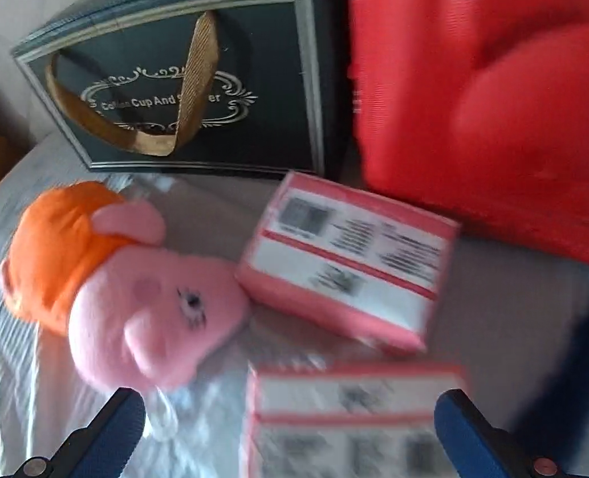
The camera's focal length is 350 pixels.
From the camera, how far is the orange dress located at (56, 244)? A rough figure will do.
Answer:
About 9 inches
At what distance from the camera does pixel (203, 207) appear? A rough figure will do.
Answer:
About 13 inches
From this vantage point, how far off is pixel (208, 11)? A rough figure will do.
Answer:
About 8 inches
